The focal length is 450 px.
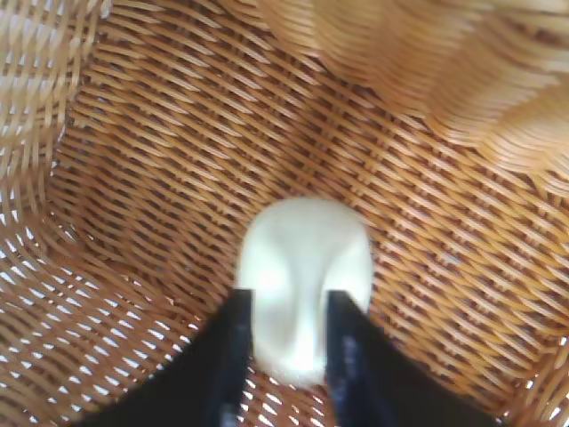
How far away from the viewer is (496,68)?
4.49 inches

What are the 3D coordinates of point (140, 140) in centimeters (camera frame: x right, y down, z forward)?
(-6.1, -2.6, 19.1)

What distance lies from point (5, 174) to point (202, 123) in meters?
0.084

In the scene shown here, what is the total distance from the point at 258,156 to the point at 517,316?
0.118 m

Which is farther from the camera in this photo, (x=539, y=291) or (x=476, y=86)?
(x=539, y=291)

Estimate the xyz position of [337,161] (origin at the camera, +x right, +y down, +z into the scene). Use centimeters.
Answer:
(2.0, -1.6, 17.9)

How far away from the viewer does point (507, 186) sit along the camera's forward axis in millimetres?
170

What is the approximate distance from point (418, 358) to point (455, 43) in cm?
12.7

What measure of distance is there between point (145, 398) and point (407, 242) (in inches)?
5.08

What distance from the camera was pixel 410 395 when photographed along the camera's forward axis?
73mm

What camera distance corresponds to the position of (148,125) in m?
0.188

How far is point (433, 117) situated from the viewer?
163 millimetres

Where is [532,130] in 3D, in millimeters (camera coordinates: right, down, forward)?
(73, -21, 137)

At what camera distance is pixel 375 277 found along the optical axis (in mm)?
184

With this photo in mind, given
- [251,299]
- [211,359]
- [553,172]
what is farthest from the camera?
[553,172]

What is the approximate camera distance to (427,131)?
17.2 centimetres

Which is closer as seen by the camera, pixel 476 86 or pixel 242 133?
pixel 476 86

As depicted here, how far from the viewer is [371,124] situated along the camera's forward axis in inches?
6.89

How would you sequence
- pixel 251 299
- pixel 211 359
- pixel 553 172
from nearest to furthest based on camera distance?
pixel 211 359, pixel 251 299, pixel 553 172

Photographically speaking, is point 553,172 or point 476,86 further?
point 553,172

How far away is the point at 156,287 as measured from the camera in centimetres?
20.1

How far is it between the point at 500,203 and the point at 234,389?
0.412 ft
